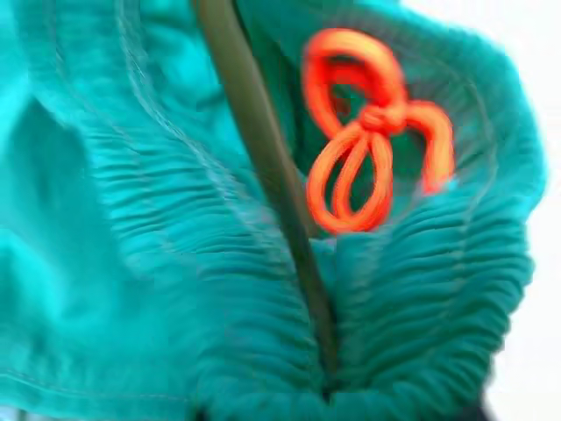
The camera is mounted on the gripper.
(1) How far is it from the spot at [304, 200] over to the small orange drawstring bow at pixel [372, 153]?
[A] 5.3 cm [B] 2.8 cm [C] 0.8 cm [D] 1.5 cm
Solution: B
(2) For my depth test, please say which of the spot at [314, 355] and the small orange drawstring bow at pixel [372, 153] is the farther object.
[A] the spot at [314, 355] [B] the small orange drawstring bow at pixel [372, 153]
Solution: B
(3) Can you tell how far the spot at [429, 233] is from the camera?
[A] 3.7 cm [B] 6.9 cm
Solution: B
